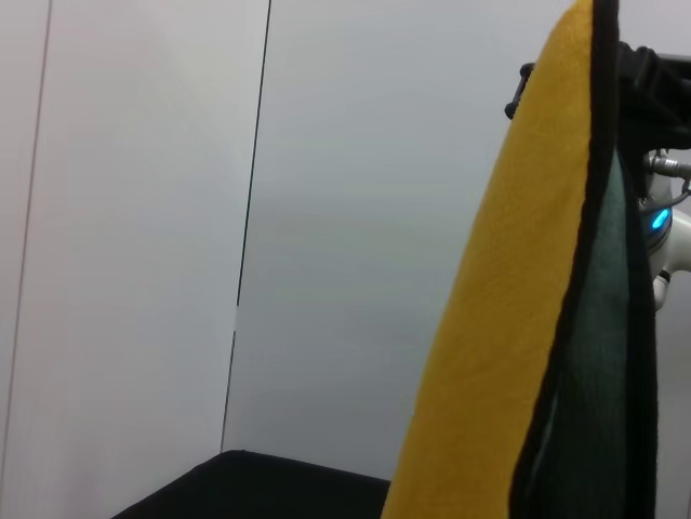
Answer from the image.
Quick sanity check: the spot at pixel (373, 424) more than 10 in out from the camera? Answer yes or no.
yes
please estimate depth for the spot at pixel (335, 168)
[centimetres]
82
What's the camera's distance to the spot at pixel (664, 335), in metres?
0.77
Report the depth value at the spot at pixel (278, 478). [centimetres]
76
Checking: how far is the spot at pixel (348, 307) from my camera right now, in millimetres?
815
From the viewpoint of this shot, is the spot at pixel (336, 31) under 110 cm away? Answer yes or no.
yes
